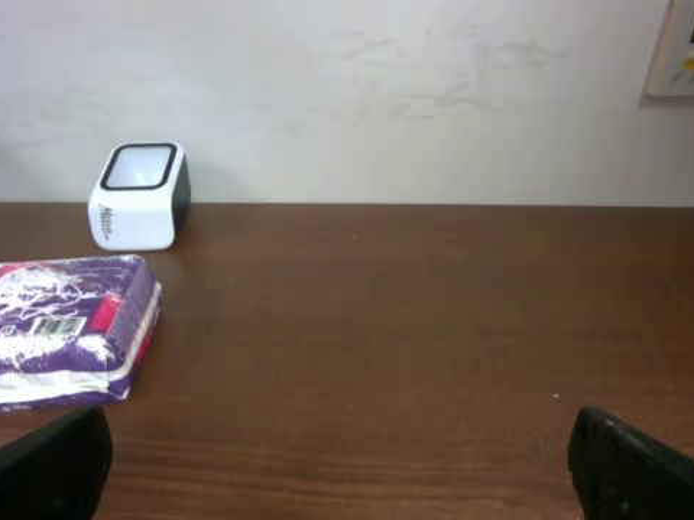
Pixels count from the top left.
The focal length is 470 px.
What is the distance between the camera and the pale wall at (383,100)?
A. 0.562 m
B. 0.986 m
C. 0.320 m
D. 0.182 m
A. 0.562 m
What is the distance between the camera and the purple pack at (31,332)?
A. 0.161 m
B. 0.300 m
B. 0.300 m
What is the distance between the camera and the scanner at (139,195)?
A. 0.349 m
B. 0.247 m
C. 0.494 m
C. 0.494 m
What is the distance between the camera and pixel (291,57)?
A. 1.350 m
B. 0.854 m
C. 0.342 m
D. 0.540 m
D. 0.540 m
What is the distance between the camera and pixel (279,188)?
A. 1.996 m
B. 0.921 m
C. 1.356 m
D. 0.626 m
D. 0.626 m
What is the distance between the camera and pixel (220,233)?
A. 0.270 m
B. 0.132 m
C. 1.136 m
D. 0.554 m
D. 0.554 m
